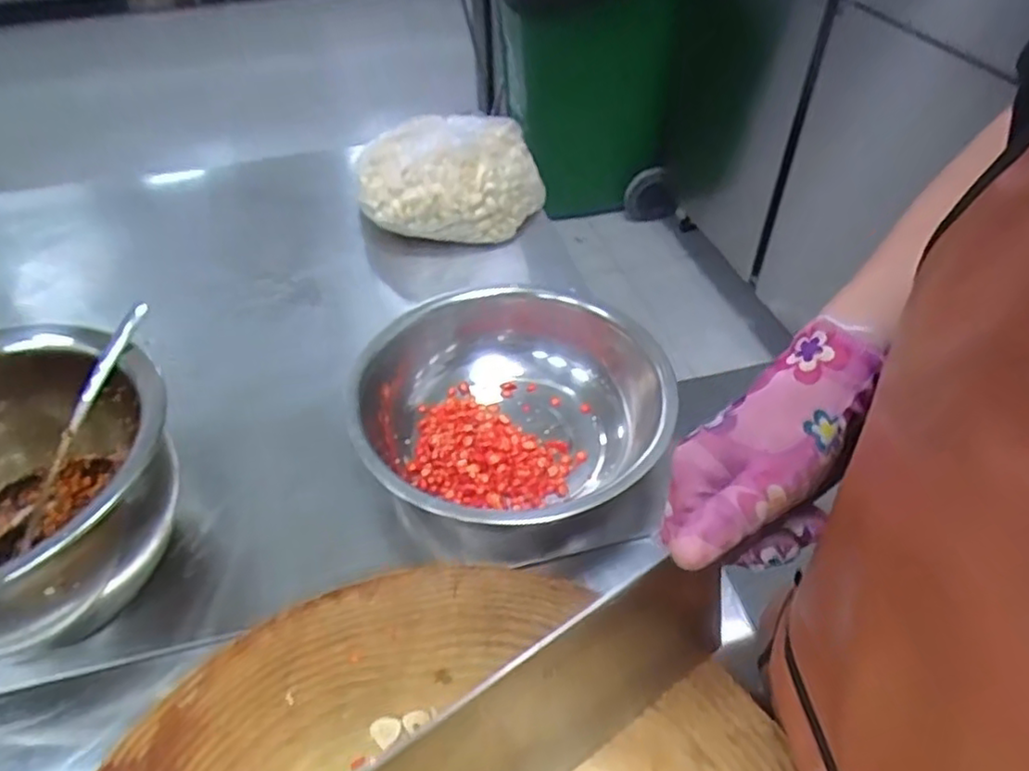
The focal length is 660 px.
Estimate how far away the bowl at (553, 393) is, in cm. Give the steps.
Opposite edges: (351, 405), (677, 405)
Physical size ~ 29.6 cm
Size in the image = 677 - 351 = 326 px
Depth = focal length * physical size / size in the image = 660 * 29.6 / 326 = 59.9 cm
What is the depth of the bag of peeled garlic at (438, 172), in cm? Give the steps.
Opposite edges: (357, 179), (543, 180)
Physical size ~ 24.5 cm
Size in the image = sqrt((543 - 357)**2 + (180 - 179)**2) = 186 px
Depth = focal length * physical size / size in the image = 660 * 24.5 / 186 = 86.9 cm
